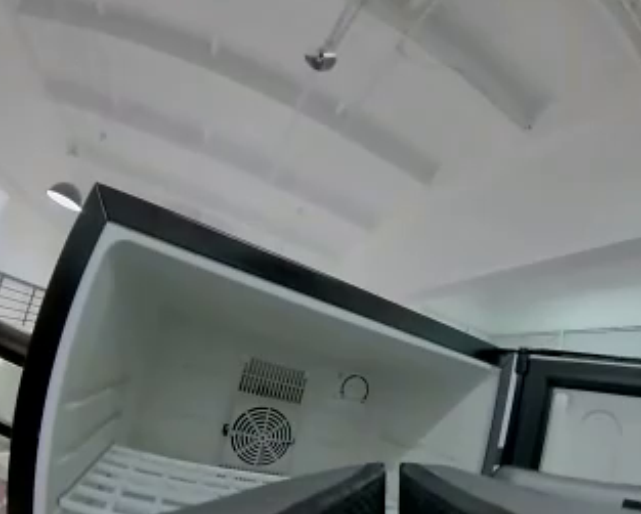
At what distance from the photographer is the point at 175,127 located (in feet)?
12.04

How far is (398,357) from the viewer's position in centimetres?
31.1

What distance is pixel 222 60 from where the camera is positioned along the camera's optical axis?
9.468 ft

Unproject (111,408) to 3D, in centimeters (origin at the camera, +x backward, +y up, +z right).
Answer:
(-26.8, -13.8, -21.5)

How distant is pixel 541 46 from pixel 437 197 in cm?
186.4

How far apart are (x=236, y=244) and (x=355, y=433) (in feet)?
1.13

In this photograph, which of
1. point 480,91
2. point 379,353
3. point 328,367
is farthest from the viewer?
point 480,91

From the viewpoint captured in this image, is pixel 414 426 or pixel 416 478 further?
pixel 414 426

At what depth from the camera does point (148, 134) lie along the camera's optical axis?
12.467 feet

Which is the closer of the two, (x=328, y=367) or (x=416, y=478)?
(x=416, y=478)

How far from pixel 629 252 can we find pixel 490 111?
67.21 inches

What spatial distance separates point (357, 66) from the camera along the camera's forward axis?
2.56 m

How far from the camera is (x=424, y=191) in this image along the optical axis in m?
3.62

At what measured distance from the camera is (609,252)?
54.31 inches

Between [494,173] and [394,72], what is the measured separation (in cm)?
125.6

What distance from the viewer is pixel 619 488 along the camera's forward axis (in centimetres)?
5.2

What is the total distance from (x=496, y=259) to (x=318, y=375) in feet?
7.47

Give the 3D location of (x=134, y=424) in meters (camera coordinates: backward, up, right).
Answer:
(-0.326, -0.189, -0.236)

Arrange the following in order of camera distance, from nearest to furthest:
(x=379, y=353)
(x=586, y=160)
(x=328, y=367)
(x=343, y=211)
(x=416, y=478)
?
(x=416, y=478) < (x=379, y=353) < (x=328, y=367) < (x=586, y=160) < (x=343, y=211)

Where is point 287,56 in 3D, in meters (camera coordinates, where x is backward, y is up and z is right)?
(-2.707, 1.817, -0.351)

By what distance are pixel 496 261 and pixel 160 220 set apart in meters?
2.49

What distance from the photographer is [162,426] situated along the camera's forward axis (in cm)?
33.7

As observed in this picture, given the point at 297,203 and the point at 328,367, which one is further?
the point at 297,203
